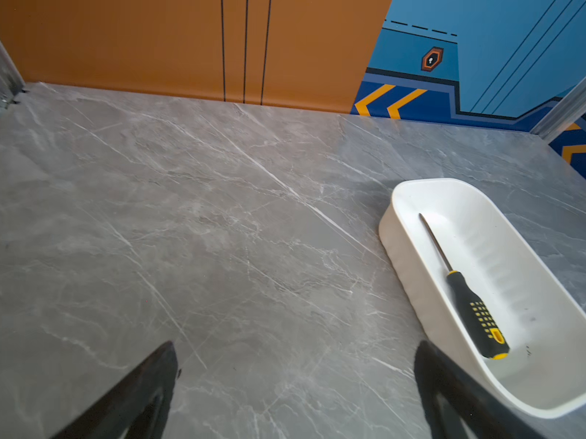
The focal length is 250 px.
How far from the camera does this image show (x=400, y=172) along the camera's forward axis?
0.44 m

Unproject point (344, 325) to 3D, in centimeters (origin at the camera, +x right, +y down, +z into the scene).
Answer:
(5.7, 10.8, 26.9)

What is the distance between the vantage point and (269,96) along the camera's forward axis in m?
0.50

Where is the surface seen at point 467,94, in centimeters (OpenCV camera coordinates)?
(41.5, -27.9, 56.8)

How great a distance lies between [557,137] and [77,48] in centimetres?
110.9

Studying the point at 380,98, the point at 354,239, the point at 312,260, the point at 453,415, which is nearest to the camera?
the point at 453,415

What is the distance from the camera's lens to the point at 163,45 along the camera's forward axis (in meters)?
0.41

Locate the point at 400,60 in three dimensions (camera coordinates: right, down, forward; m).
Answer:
(0.216, -0.299, 0.483)

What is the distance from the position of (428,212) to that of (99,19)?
570 millimetres

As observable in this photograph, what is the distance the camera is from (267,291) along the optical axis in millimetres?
275

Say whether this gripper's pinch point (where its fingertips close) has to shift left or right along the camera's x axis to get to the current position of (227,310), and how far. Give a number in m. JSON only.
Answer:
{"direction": "left", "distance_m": 0.069}

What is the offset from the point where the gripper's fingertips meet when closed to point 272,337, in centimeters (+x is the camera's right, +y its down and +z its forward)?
(-2.3, 6.1, 15.5)

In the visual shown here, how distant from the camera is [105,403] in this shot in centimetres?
6.6

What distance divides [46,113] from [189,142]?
0.20 m

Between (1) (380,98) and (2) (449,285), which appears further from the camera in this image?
(1) (380,98)

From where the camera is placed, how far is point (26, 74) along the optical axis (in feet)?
1.35

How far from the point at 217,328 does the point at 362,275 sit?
17.6 cm

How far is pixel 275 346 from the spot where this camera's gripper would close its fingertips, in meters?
0.17

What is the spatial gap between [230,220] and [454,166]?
45.1cm

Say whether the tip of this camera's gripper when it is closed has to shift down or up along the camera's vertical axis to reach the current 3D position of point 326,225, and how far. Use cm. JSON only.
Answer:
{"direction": "up", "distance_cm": 4.2}

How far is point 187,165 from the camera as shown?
0.36m

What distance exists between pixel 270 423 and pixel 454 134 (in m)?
0.63

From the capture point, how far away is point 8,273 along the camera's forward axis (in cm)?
24.0

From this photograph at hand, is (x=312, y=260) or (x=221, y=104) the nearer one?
(x=312, y=260)

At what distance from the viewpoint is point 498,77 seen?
1.794 feet

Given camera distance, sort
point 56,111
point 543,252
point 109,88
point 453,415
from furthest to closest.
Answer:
1. point 109,88
2. point 543,252
3. point 56,111
4. point 453,415

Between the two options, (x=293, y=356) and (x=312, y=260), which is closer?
(x=293, y=356)
